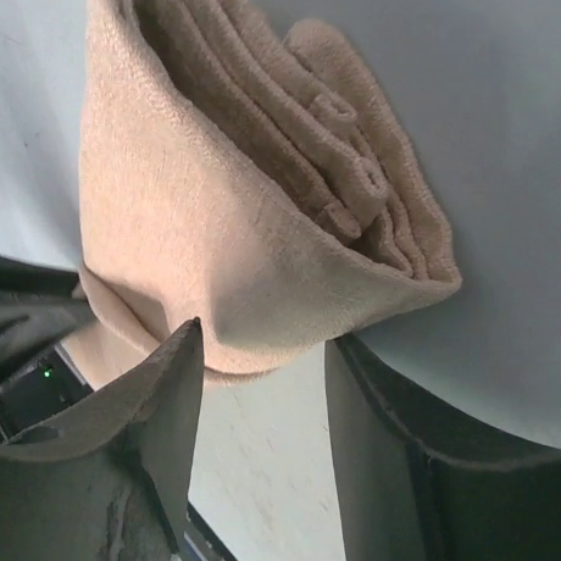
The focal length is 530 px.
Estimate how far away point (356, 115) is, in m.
0.110
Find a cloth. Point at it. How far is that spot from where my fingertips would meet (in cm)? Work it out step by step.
Where the fingertips would meet: at (263, 328), depth ~ 14.9 cm
Cloth: at (266, 228), depth ~ 12.0 cm
Forward = object depth - fingertip depth = 12.0 - 14.9 = -2.9 cm
Right of the fingertips ~ 0.1 cm
Down from the fingertips ~ -2.6 cm
Straight-line distance = sqrt(forward**2 + right**2 + down**2) = sqrt((-2.9)**2 + 0.1**2 + (-2.6)**2) = 3.9 cm
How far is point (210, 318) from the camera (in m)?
0.162
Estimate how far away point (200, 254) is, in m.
0.150
